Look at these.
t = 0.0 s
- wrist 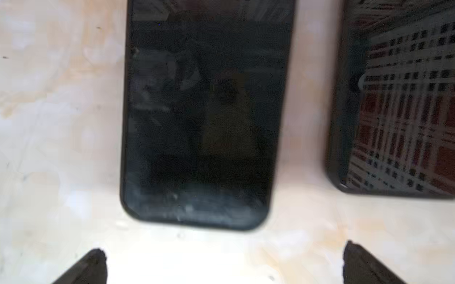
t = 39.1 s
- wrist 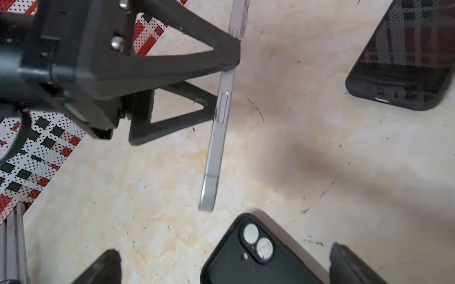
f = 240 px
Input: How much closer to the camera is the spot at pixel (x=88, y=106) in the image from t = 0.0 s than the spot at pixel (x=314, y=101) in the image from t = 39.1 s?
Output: 13.4 centimetres
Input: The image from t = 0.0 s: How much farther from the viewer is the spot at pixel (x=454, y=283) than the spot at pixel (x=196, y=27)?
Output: Approximately 3.3 centimetres
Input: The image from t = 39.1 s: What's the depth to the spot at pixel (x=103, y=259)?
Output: Approximately 8.6 centimetres
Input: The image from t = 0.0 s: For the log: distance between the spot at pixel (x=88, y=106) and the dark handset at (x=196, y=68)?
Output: Approximately 5.8 centimetres
